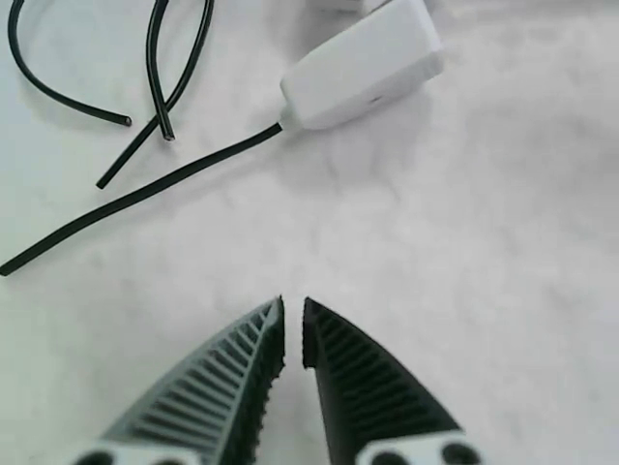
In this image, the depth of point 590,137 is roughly 137 millimeters.
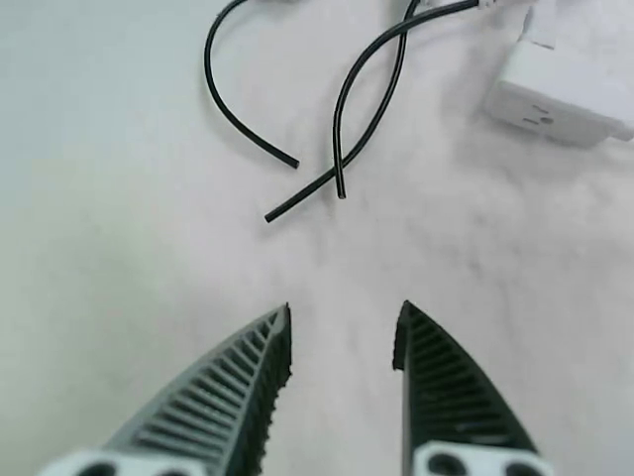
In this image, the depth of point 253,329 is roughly 114 millimeters.
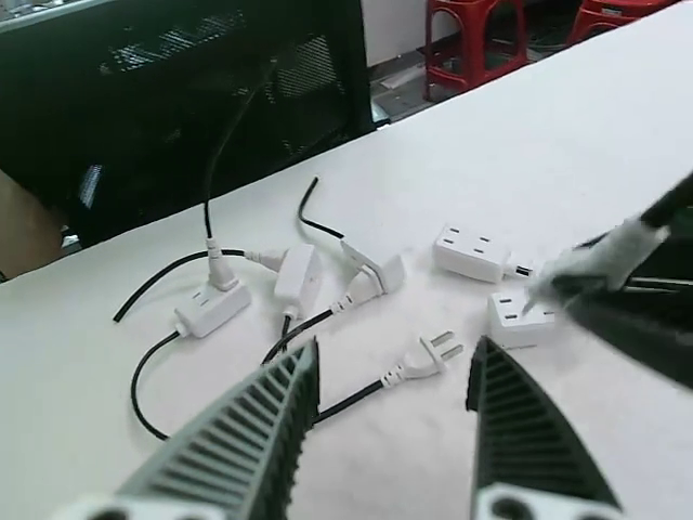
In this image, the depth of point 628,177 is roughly 380 millimeters.
